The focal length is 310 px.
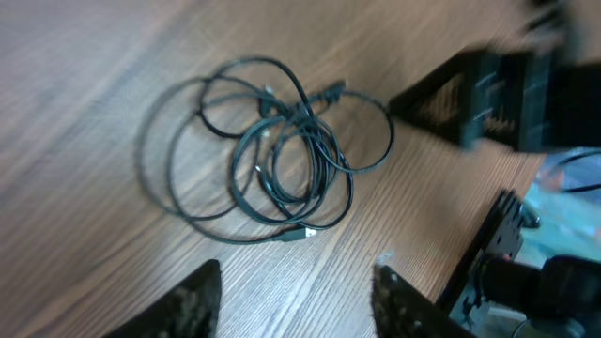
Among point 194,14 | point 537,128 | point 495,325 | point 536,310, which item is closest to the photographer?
point 537,128

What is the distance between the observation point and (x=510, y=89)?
18.8 centimetres

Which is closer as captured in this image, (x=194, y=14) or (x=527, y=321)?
(x=194, y=14)

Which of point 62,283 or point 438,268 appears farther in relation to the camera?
point 438,268

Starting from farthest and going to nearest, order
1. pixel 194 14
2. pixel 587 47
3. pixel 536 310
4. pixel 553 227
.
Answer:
pixel 553 227, pixel 587 47, pixel 536 310, pixel 194 14

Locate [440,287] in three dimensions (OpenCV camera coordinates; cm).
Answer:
(20.4, 17.3, 44.3)

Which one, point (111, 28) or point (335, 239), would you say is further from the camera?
point (335, 239)

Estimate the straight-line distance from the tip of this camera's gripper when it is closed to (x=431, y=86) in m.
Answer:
0.179

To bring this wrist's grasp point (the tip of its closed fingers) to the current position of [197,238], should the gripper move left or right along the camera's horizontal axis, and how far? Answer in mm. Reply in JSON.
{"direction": "left", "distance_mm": 96}

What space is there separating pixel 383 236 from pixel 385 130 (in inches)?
5.38

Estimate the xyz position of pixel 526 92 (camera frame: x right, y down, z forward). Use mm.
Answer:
(135, -46, 181)

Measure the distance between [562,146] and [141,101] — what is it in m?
0.320

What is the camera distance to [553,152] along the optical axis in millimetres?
209

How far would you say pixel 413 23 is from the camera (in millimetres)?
415

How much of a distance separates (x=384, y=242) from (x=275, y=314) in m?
0.163

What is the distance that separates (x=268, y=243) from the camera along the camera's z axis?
1.046 feet

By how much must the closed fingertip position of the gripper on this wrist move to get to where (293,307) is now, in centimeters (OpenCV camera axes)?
(-0.8, 11.7, 23.7)

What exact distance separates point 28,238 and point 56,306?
0.190ft

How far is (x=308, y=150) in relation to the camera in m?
0.341

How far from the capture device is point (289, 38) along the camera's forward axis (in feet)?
1.080

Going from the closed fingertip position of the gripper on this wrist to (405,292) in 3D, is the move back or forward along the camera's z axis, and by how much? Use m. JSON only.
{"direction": "back", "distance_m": 0.023}

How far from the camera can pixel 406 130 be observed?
409 millimetres

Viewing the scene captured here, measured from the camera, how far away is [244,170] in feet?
1.006

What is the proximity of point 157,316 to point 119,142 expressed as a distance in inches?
9.38

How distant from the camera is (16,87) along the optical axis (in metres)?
0.225

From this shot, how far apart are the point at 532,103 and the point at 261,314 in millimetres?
294

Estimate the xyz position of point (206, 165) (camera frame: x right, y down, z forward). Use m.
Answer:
(-0.090, -0.004, 0.289)
